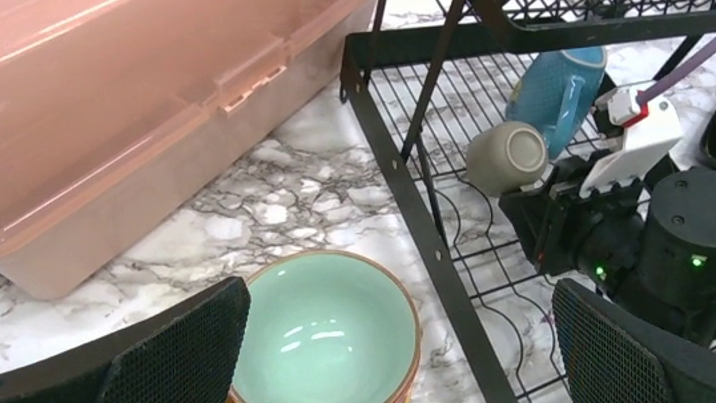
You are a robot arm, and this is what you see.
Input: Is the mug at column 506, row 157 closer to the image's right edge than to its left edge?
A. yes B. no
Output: A. yes
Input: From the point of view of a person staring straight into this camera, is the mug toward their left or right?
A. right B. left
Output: B. left
